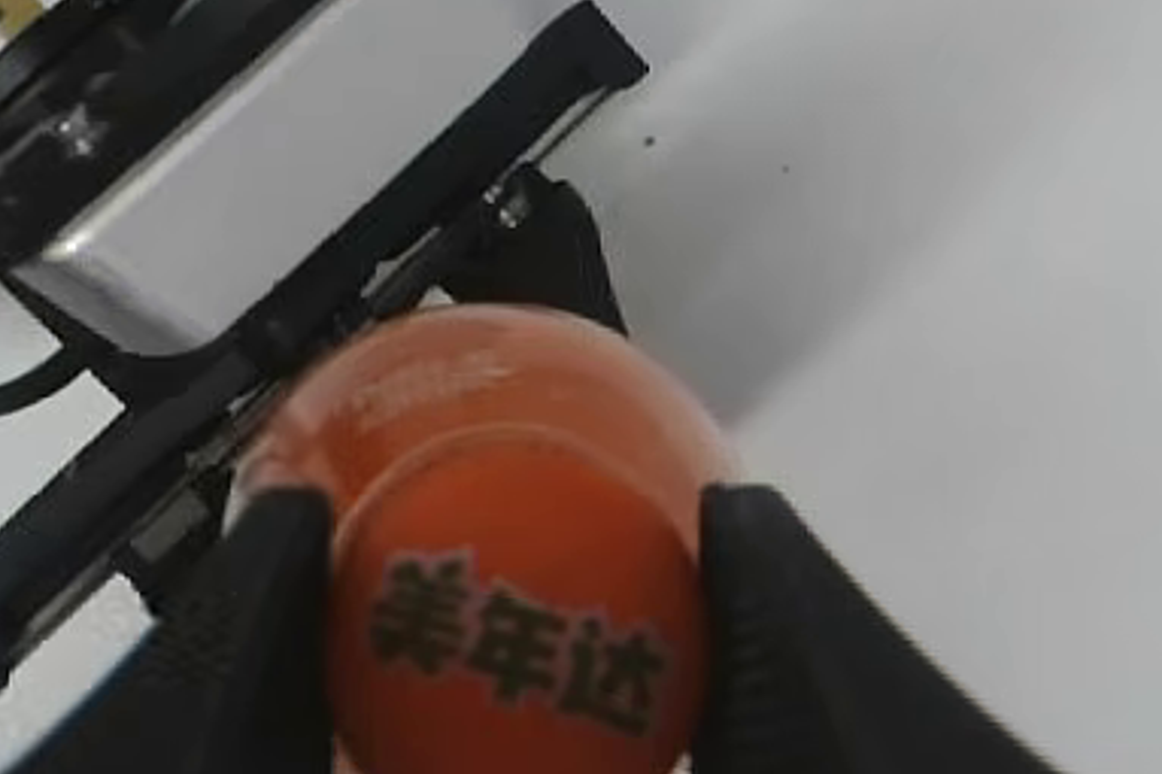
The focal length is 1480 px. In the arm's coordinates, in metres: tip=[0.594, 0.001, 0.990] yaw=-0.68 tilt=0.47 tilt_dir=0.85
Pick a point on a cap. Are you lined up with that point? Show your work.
Cap: at (520, 657)
Going straight down, the gripper lands at: (523, 614)
Error right in the image ≈ -0.001 m
Error up in the image ≈ -0.001 m
Image right, in the arm's axes = (cos(yaw), sin(yaw)) = (cos(-0.68), sin(-0.68)) = (0.778, -0.629)
Image up, in the arm's axes = (-sin(yaw), cos(yaw)) = (0.629, 0.778)
Move = error right * image right + error up * image up = -0.001 * (0.778, -0.629) + (-0.001) * (0.629, 0.778) = (-0.001, 0.000) m
New position = tip + move = (0.594, 0.001) + (-0.001, 0.000) = (0.593, 0.001) m
Length of the move = sqrt((-0.001)^2 + 0.000^2) = 0.001 m
Lined up (within 0.02 m)? 0.001 < 0.02, so yes
